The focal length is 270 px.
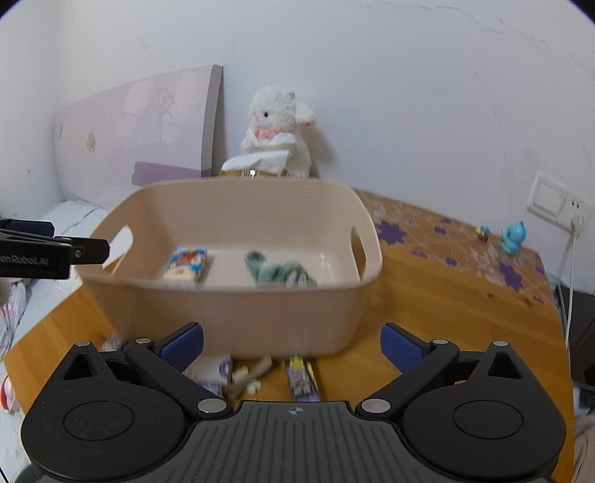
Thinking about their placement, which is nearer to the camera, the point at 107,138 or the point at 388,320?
the point at 388,320

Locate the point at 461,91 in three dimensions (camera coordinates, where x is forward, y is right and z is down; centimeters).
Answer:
(39.6, 32.6, -33.3)

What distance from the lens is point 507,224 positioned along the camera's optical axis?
0.485 m

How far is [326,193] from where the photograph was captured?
1.183 ft

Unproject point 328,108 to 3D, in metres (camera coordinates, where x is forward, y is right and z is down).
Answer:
(0.555, 0.075, -0.344)

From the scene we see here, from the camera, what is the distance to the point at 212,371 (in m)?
0.251

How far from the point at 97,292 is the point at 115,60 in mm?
1132

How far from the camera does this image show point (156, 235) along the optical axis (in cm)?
37.6

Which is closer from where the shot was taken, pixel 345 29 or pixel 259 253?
pixel 259 253

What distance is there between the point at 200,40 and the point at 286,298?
0.790 m

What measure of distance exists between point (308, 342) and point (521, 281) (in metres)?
0.432

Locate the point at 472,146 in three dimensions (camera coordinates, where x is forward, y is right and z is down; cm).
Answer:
(44.7, 36.0, -23.5)

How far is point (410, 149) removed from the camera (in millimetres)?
522

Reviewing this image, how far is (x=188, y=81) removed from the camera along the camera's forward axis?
61.3 centimetres

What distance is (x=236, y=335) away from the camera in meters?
0.235

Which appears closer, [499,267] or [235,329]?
[235,329]

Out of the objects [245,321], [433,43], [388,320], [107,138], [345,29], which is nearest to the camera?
[245,321]

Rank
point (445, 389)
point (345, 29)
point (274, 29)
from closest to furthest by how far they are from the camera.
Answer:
point (445, 389)
point (345, 29)
point (274, 29)

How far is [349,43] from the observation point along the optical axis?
1.456 ft

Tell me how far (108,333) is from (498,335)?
20.53 inches

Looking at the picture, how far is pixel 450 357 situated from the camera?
0.076m

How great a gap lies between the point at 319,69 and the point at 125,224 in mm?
506

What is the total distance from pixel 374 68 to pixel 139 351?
0.609 m
